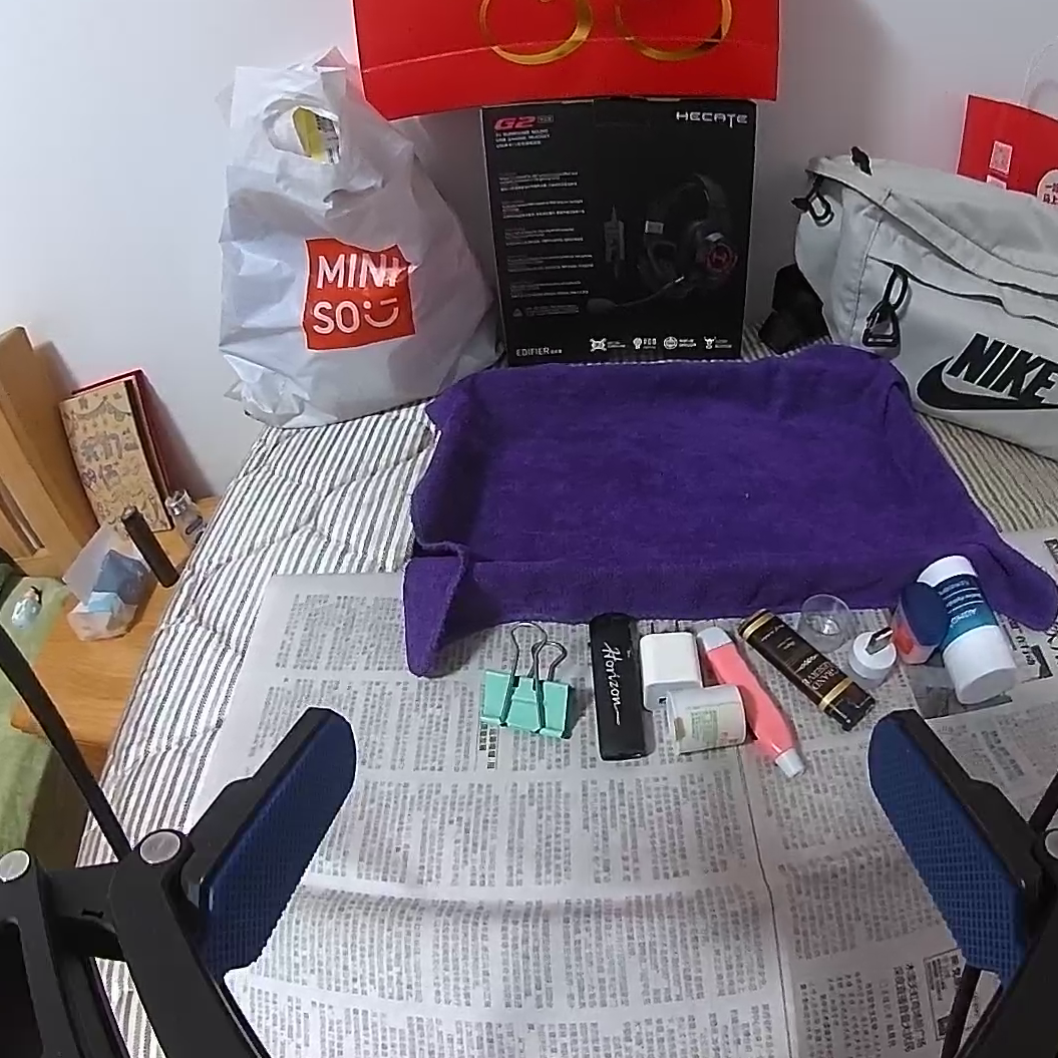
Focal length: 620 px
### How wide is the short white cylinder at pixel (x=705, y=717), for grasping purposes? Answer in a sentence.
The width of the short white cylinder at pixel (x=705, y=717) is 0.034 metres.

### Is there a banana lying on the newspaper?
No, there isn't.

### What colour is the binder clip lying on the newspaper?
The binder clip is mint green.

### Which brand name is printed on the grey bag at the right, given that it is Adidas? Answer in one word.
Nike

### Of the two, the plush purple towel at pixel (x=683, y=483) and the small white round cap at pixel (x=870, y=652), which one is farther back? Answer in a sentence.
Of the two, the plush purple towel at pixel (x=683, y=483) and the small white round cap at pixel (x=870, y=652), the farther is the plush purple towel.

